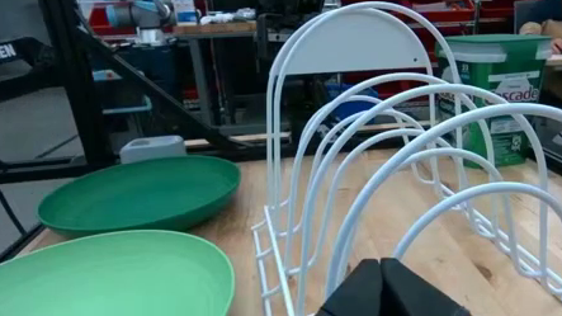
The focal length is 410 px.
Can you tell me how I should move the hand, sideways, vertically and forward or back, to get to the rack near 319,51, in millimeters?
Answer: 32 left / 53 up / 345 forward
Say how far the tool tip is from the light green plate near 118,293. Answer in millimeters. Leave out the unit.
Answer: 371
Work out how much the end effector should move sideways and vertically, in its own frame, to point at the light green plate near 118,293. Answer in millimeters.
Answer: 225 left / 167 down
